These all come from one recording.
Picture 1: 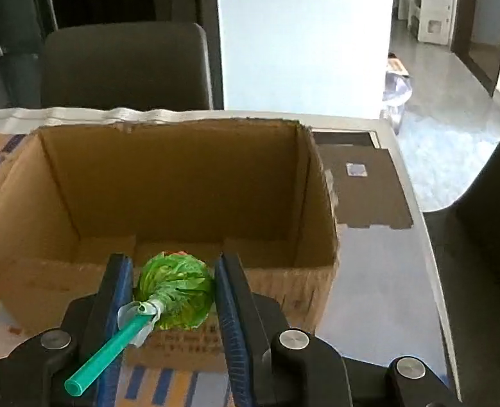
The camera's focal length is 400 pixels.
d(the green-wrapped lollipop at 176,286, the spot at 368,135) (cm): 53.0
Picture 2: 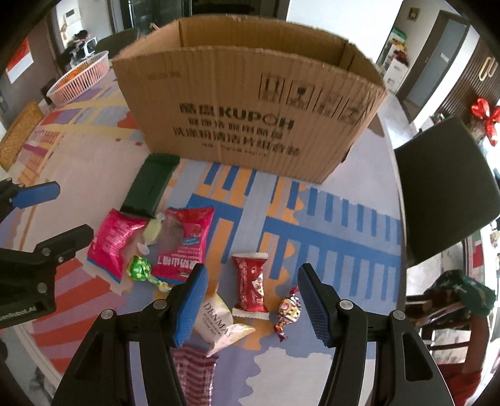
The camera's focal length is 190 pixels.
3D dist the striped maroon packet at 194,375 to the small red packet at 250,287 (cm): 10.9
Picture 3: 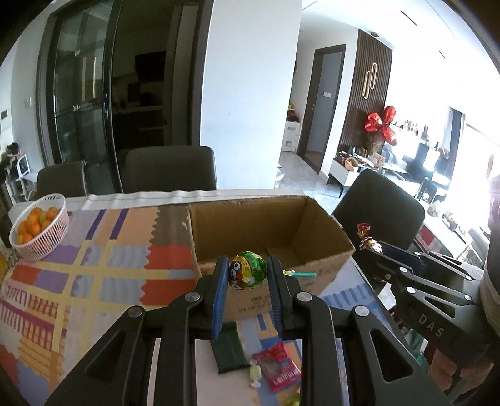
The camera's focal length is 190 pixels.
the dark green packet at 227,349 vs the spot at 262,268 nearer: spot at 262,268
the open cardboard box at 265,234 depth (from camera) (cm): 39.1
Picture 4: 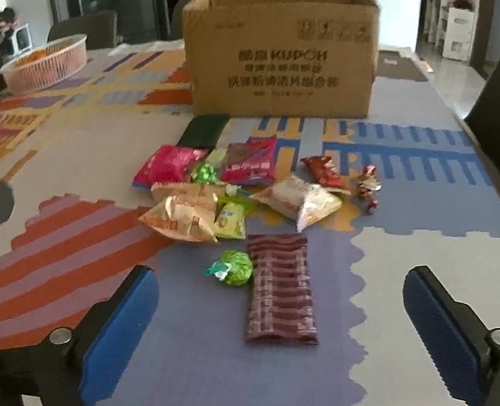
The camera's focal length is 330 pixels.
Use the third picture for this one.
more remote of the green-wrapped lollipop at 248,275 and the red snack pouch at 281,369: red snack pouch
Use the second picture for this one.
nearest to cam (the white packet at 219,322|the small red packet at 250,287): white packet
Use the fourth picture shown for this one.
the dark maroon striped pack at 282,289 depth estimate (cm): 21.8
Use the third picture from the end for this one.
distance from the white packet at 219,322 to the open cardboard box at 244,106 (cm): 17.6
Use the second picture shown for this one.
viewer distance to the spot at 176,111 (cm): 15.0
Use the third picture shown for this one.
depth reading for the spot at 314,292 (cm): 31.9
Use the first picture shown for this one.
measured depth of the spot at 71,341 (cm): 7.3
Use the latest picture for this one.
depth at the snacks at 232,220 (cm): 26.3
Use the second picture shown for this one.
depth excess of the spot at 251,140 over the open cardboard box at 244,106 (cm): 3.9
